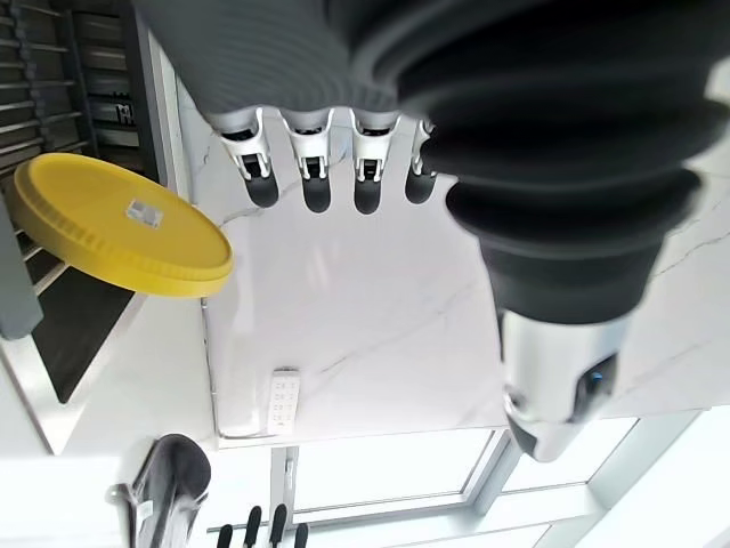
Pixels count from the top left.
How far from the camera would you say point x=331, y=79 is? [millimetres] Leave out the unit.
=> 60
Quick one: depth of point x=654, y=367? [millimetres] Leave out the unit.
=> 1046
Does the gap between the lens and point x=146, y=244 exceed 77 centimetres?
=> no
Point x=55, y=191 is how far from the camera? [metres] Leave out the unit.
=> 0.271
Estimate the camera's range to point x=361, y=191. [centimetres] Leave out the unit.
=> 17.8
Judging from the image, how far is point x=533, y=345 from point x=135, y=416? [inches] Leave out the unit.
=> 19.4
